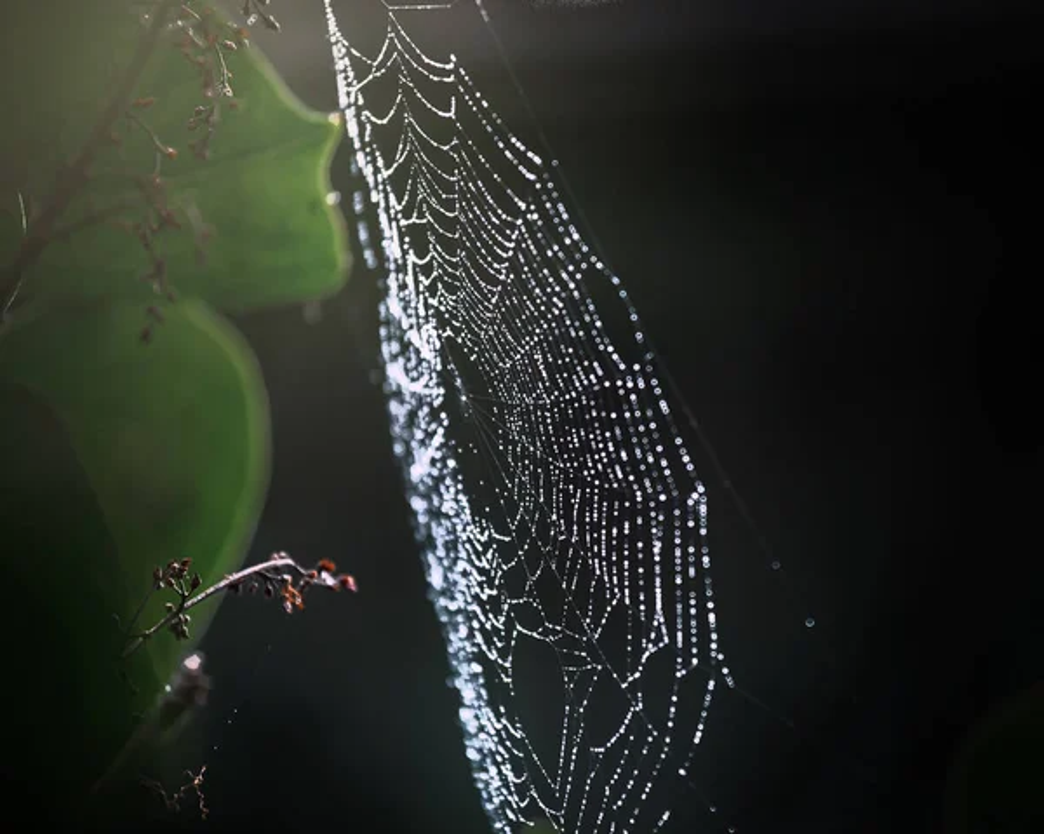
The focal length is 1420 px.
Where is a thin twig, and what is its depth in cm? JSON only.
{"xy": [237, 582], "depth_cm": 36.4}
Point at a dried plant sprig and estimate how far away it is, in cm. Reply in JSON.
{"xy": [247, 578], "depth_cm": 37.6}
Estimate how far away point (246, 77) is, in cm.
36.3
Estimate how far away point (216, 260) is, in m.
0.361
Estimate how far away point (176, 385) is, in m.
0.326
